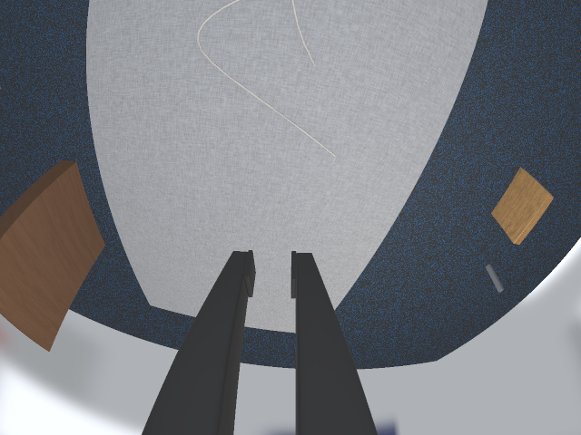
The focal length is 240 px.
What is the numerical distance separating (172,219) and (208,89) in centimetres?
27.8

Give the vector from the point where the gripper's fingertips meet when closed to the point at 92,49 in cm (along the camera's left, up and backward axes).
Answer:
(31.7, 29.7, -11.6)

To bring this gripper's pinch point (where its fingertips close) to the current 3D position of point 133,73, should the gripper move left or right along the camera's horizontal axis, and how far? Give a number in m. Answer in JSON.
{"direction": "left", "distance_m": 0.234}

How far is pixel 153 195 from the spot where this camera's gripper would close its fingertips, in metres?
0.408

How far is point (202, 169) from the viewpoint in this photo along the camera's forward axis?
38.3 centimetres

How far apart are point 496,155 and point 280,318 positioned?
1.631 metres

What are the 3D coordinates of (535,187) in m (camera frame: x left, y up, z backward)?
(-1.678, 0.209, -1.023)

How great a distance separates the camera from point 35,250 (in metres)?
0.905

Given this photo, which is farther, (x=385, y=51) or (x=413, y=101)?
(x=413, y=101)

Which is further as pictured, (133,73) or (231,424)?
(133,73)

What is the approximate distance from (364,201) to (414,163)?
0.372 ft

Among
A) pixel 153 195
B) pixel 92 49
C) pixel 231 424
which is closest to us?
pixel 231 424

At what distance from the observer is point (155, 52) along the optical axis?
252 millimetres

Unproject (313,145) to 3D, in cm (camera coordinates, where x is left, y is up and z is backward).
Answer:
(-3.5, 11.0, -35.3)

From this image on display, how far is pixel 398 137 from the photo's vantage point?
1.102ft

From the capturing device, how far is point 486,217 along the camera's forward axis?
148.2 cm

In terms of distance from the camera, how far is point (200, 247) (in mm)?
508

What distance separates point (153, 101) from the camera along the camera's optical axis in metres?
0.302

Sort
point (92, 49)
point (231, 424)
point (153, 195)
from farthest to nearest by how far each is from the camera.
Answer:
point (153, 195), point (92, 49), point (231, 424)

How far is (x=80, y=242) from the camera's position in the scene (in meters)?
1.406

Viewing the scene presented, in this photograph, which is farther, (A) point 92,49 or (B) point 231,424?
(A) point 92,49

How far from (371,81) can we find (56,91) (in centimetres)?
187.7

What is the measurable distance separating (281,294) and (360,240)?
27.0cm

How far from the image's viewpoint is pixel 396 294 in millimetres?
2131

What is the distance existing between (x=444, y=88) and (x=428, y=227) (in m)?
1.515

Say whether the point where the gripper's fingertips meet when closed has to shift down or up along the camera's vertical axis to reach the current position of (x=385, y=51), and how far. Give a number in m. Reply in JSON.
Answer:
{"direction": "up", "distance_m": 0.247}

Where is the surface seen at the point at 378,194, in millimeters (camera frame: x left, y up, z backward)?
(-156, 41, -407)
